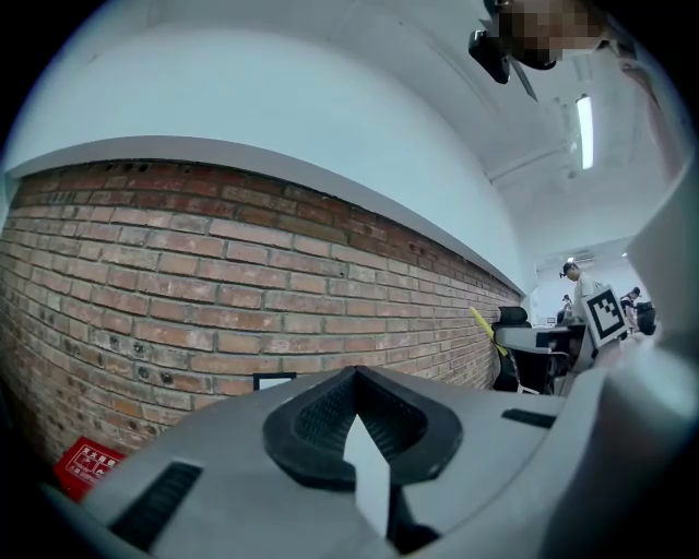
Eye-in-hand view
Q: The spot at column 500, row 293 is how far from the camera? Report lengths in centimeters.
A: ~139.8 centimeters
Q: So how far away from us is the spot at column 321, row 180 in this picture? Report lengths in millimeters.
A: ~426 millimeters
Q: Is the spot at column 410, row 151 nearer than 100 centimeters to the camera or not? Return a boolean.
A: True
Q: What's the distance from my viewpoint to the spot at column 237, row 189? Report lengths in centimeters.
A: ~39.2 centimeters
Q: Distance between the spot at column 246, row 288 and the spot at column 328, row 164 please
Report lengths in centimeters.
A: ~39.5 centimeters
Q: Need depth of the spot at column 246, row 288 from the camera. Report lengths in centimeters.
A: ~38.4 centimeters
